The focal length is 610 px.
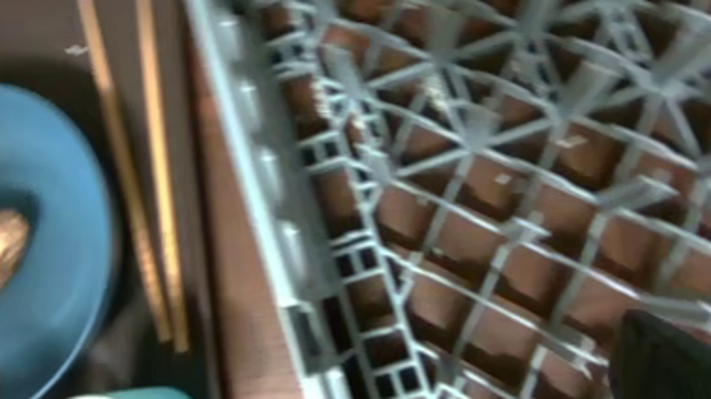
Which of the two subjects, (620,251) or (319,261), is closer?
(319,261)

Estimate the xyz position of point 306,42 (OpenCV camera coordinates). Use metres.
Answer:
(-0.030, -0.096, 0.362)

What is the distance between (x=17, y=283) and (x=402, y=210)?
0.250m

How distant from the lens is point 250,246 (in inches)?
14.53

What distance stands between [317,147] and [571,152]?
14.2cm

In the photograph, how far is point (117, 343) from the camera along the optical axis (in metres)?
0.370

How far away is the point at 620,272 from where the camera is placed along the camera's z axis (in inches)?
13.40

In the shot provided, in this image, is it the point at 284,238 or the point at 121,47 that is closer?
the point at 284,238

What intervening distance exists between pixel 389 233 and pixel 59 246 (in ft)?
0.688

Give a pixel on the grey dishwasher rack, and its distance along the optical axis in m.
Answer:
[554, 90], 0.343 m

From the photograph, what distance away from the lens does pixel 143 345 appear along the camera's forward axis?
36.8 cm

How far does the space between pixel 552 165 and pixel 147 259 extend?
0.802 ft

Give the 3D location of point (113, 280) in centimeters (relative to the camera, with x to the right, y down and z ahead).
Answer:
(-13.8, 4.6, 34.2)

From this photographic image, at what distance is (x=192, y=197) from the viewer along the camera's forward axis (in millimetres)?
372

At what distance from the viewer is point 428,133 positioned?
1.156ft

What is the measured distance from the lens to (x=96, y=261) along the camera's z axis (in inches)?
14.49

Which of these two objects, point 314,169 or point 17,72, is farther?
point 17,72

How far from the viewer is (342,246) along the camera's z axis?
1.142 feet

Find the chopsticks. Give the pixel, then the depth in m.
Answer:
(160,145), 0.379 m
